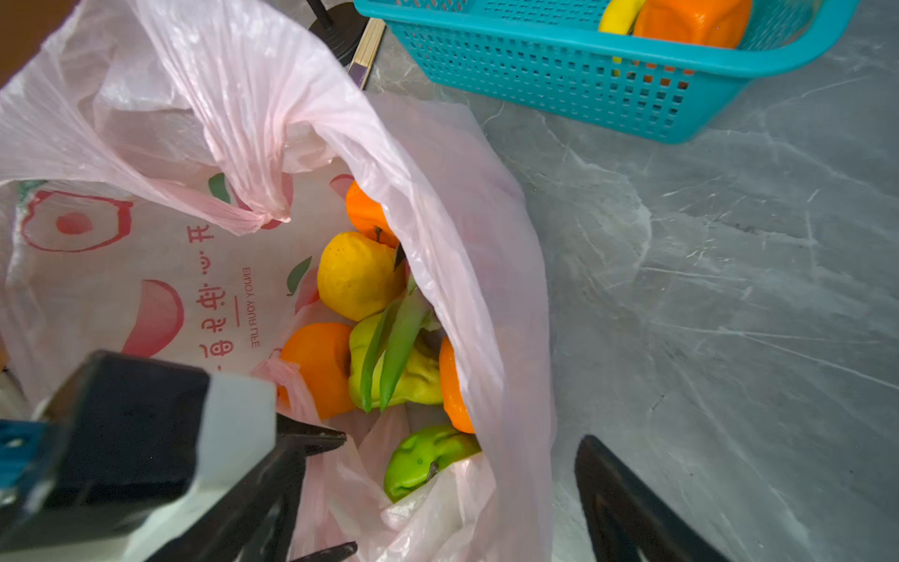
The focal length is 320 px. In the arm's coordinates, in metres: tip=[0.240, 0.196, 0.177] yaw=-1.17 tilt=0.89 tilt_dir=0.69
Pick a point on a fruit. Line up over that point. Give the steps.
Fruit: at (357, 275)
Going straight down, the gripper lands at: (508, 423)
Gap right in the picture ≈ -0.100 m
Gap up in the picture ≈ 0.101 m
Picture right, in the arm's axes = (cos(yaw), sin(yaw)) = (cos(-1.17), sin(-1.17)) = (0.390, -0.921)
Picture up, in the arm's axes = (-sin(yaw), cos(yaw)) = (0.921, 0.390)
Move = gap right × picture right + gap up × picture up = -0.100 × (0.390, -0.921) + 0.101 × (0.921, 0.390) = (0.054, 0.131) m
Target = tip + move = (0.240, 0.196) + (0.054, 0.131) = (0.294, 0.327) m
Distance to move = √(0.054² + 0.131²) = 0.142 m
Lined up already (within 0.02 m)? 0.142 ≥ 0.02, so no
